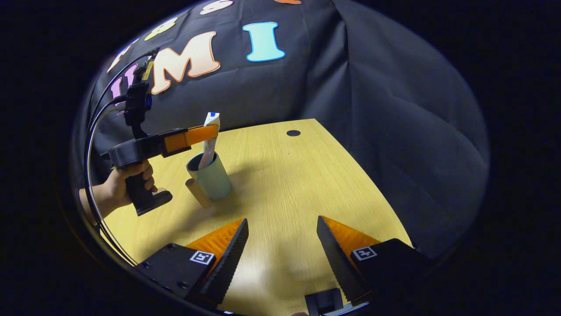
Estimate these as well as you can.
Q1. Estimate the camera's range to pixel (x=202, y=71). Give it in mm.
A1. 394

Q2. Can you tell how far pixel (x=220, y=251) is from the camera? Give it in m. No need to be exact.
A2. 0.08

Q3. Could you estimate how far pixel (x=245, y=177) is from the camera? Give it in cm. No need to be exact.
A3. 35

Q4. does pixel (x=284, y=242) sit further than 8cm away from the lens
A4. yes

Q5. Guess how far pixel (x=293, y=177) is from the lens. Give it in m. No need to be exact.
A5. 0.34

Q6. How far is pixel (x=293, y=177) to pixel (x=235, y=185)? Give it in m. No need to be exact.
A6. 0.14

